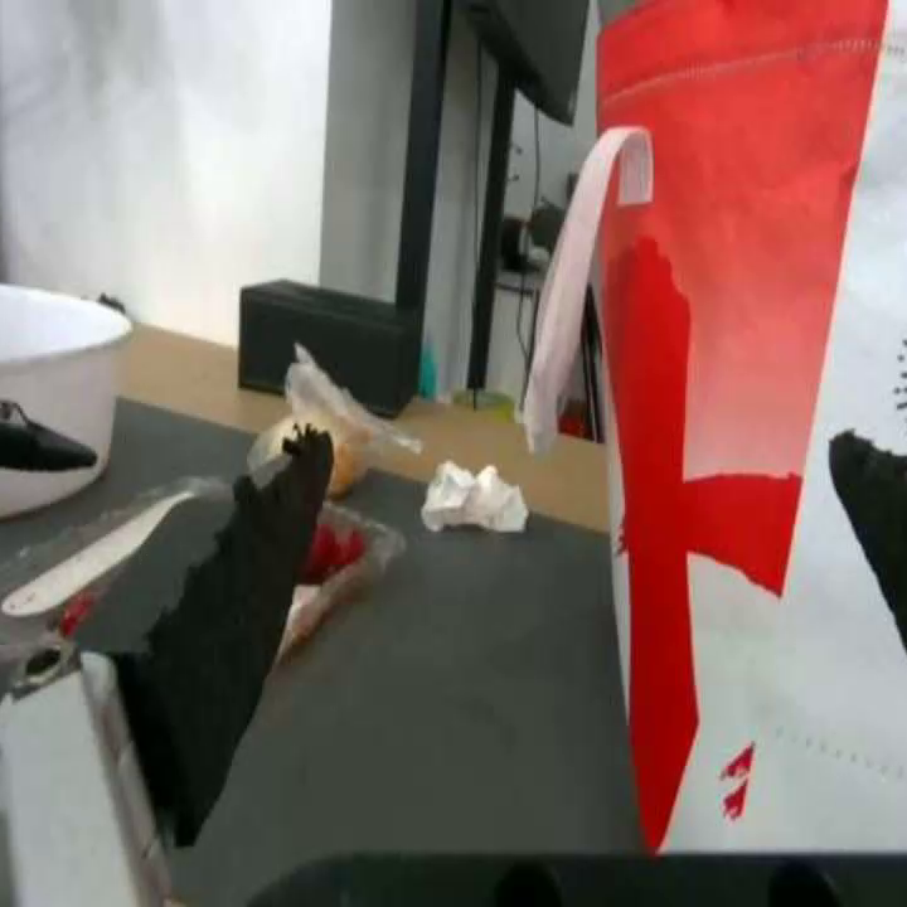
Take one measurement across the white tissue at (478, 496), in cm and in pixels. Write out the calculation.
Real size: about 8.9 cm
Endpoints: (427, 496), (523, 497)
Apparent size = sqrt((523 - 427)^2 + (497 - 496)^2) = 96 px
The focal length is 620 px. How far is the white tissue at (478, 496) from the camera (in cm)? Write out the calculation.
Distance from the camera = focal length * real size / apparent size = 620 * 8.9 / 96 = 57.5 cm
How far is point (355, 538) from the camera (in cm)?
44.6
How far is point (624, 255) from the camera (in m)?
0.275
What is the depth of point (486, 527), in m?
0.554
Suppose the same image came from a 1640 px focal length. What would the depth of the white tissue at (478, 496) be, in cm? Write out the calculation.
Distance from the camera = focal length * real size / apparent size = 1640 * 8.9 / 96 = 152.0 cm
